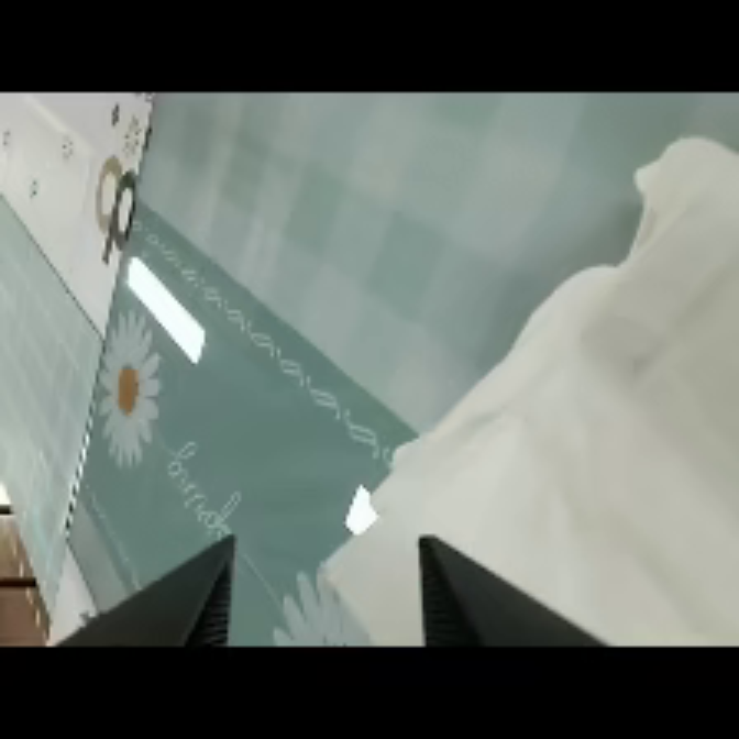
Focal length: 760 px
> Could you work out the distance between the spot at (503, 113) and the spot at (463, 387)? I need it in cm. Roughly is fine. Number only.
10
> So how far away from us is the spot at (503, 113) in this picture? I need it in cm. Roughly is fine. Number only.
27
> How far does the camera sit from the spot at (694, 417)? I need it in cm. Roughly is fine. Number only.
21
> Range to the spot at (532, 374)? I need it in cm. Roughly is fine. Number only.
26
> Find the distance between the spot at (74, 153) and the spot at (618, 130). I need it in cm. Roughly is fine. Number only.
60
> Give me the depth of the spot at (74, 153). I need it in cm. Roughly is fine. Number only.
72
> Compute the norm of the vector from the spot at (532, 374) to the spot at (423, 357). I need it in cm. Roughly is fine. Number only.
6
